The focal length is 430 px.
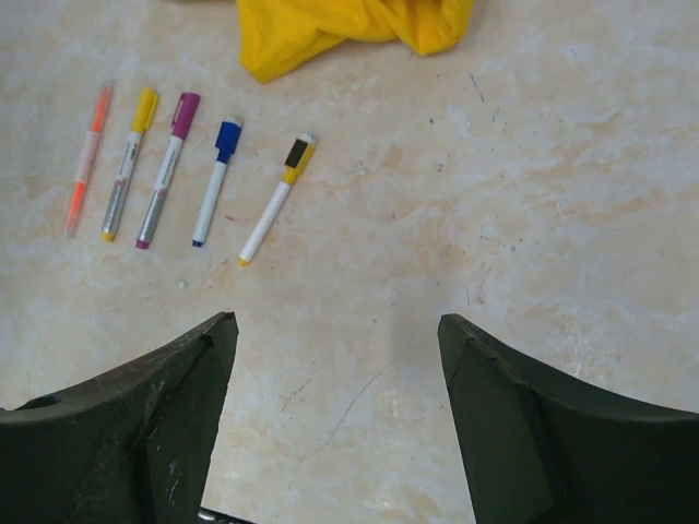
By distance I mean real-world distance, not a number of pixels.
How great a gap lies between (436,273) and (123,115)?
1.052 ft

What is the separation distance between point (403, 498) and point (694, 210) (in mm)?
256

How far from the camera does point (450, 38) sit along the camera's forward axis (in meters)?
0.290

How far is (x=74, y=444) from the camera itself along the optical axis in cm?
6.1

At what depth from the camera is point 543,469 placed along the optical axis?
7.4cm

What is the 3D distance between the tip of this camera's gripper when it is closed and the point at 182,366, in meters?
0.060

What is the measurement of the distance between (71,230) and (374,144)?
291 millimetres

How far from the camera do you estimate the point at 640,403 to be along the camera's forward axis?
0.250 ft

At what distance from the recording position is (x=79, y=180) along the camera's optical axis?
396 mm

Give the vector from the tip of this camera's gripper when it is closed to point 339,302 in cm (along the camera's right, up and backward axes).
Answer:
(-0.4, -0.7, -16.2)

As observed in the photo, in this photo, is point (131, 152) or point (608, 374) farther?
point (131, 152)

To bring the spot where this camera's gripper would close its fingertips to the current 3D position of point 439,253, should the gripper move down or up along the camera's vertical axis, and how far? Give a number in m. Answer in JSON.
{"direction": "up", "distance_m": 0.028}

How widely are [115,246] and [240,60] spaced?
0.193m

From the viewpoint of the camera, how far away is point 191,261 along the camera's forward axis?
35.1 centimetres

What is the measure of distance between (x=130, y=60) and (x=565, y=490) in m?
0.470

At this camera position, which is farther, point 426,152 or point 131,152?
point 131,152

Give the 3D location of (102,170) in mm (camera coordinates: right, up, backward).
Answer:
(-228, 87, -391)

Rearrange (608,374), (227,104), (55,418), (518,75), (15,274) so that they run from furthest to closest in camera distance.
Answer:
1. (15,274)
2. (227,104)
3. (518,75)
4. (608,374)
5. (55,418)

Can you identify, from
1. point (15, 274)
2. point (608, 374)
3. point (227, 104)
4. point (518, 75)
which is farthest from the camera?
point (15, 274)

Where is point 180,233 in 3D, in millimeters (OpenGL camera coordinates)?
(-141, 27, -358)

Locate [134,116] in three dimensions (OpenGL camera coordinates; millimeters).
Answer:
(-190, 132, -376)

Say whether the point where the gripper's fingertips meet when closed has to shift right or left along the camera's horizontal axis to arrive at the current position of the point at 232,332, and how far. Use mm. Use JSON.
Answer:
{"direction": "left", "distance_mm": 37}

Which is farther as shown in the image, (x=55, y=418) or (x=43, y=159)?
(x=43, y=159)

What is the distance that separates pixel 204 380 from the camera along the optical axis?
0.117 meters

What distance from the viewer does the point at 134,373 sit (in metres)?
0.093

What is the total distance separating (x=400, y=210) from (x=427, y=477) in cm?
18.1

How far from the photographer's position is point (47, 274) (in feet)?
1.291
